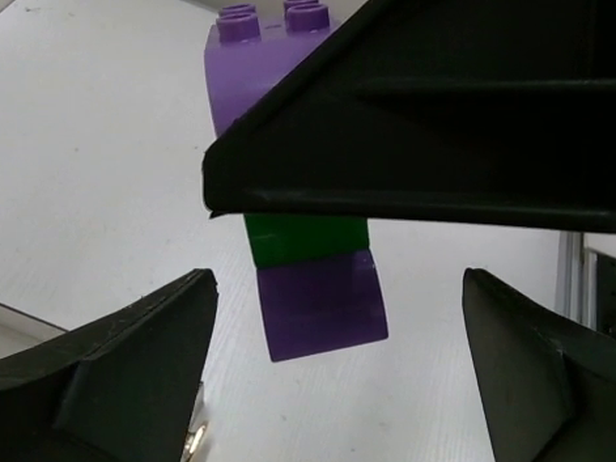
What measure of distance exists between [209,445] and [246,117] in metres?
0.380

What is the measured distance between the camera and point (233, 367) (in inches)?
17.78

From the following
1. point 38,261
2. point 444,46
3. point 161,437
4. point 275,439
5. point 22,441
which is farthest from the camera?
point 38,261

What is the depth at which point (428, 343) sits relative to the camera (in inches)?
19.33

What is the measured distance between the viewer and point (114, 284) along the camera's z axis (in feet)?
1.545

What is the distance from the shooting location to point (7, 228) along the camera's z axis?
1.577 ft

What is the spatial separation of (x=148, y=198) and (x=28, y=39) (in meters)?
0.250

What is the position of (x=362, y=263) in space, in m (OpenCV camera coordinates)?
(0.014, 0.008, 0.128)

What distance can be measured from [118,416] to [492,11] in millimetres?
98

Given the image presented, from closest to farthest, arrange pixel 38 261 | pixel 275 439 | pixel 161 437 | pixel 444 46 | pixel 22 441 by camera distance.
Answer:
pixel 22 441 < pixel 444 46 < pixel 161 437 < pixel 275 439 < pixel 38 261

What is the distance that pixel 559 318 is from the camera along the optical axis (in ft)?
0.321

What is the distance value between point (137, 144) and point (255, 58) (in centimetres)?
47.5

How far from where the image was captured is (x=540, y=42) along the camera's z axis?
0.087 meters

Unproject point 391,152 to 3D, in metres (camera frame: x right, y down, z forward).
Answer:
(0.016, -0.015, 0.094)

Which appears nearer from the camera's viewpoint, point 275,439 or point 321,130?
point 321,130

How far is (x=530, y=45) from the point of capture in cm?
8.7

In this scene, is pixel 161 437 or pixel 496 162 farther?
pixel 161 437

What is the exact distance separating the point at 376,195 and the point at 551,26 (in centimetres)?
4.3

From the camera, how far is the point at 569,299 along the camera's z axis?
54.0cm

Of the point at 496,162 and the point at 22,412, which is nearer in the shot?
the point at 22,412

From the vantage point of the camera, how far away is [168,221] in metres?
0.510

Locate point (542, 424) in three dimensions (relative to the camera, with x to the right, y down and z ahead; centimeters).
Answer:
(4.0, 3.3, 8.4)

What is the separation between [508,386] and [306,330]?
50 millimetres
